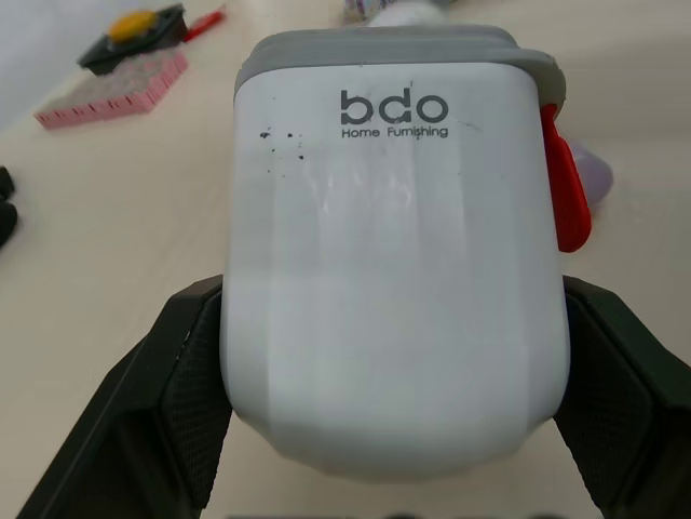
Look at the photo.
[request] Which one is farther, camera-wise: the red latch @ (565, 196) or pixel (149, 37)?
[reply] It's pixel (149, 37).
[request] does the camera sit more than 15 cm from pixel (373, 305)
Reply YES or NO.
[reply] NO
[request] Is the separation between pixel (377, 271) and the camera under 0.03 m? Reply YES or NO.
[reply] NO
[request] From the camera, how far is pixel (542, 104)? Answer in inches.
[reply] Around 3.5 in.
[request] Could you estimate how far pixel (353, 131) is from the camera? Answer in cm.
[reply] Depth: 7.6 cm.
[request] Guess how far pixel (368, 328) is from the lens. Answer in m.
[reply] Approximately 0.067 m.
